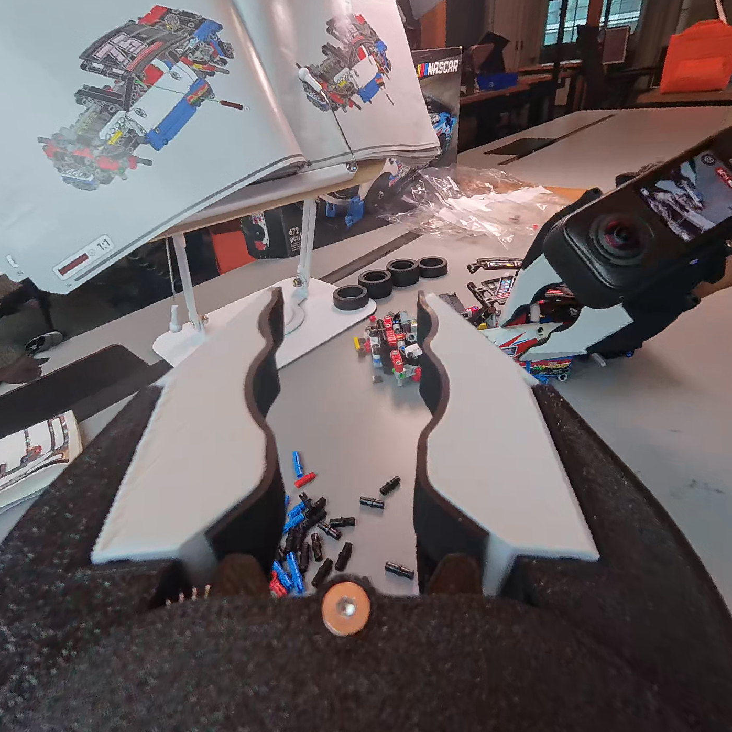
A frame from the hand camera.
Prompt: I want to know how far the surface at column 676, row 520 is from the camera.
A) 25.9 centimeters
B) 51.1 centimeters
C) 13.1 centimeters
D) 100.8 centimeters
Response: A

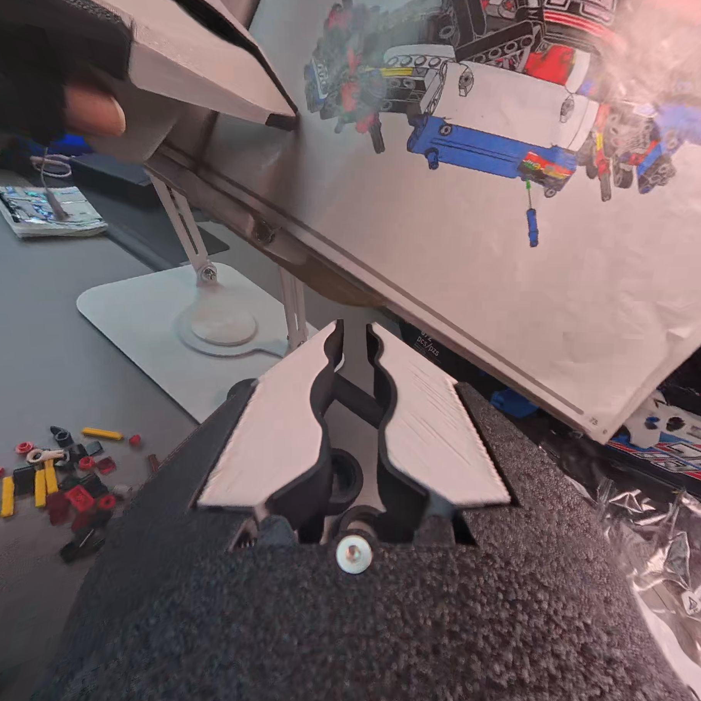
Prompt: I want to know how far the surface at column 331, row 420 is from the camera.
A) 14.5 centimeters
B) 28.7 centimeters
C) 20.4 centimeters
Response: B

